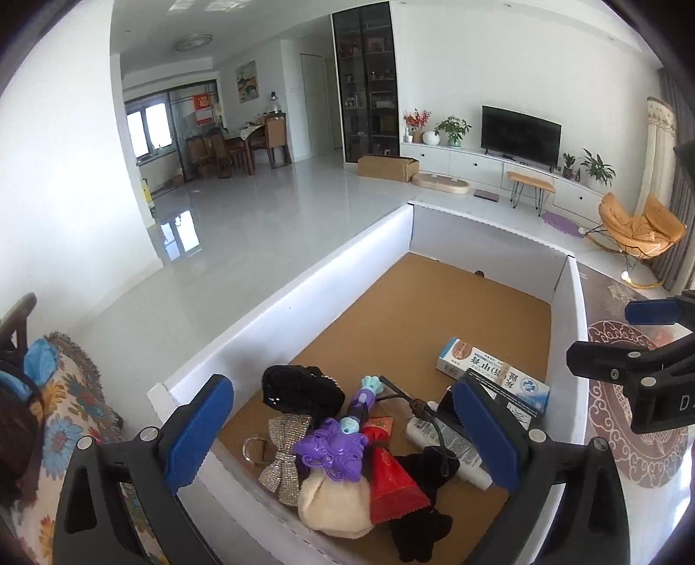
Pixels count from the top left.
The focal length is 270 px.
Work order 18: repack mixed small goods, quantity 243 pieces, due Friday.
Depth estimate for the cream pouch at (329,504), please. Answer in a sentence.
The cream pouch at (329,504) sits 15 cm from the camera.
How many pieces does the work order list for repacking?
243 pieces
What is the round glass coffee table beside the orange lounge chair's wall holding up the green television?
The television is black, and it's on a long white cabinet.
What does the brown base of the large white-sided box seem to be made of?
Cardboard
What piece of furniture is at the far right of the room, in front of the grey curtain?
A tan lounge chair
